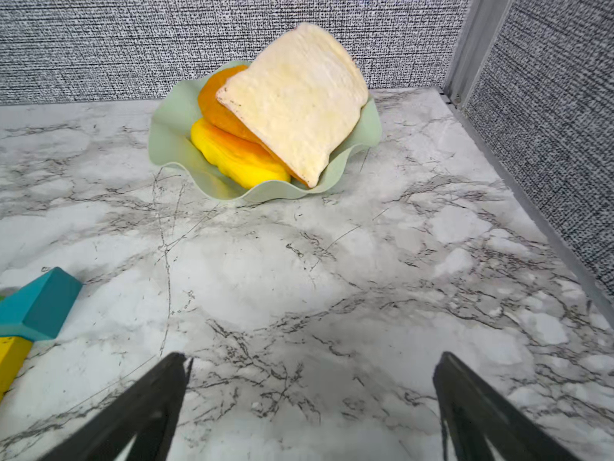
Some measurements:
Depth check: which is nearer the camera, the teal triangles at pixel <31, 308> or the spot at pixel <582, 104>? teal triangles at pixel <31, 308>
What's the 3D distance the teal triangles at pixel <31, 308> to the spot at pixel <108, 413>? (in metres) 0.176
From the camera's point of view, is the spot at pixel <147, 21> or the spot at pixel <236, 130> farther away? spot at pixel <147, 21>
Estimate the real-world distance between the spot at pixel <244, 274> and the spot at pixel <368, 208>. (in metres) 0.133
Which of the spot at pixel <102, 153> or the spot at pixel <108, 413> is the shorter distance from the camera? spot at pixel <108, 413>
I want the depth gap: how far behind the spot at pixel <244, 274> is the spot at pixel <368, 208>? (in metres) 0.036
